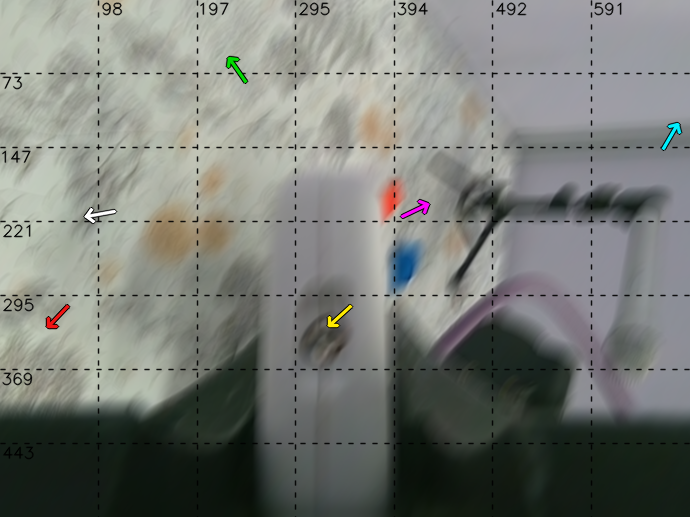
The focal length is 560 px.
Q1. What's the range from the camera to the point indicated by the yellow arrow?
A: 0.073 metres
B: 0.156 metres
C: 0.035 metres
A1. A

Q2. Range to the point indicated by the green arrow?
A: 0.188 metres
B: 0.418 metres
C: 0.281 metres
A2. B

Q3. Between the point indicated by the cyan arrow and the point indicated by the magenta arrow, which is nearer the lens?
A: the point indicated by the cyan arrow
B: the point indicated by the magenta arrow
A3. B

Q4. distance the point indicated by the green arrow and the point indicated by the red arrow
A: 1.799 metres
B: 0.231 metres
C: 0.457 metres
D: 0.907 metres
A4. B

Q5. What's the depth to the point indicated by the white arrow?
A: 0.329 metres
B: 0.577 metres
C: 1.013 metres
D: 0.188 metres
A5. A

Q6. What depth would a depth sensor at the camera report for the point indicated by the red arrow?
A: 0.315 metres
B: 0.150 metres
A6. A

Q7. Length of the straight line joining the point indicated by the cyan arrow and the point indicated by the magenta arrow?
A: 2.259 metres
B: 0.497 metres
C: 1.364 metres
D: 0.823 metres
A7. B

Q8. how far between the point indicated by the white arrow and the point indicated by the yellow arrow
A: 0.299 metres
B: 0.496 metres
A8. A

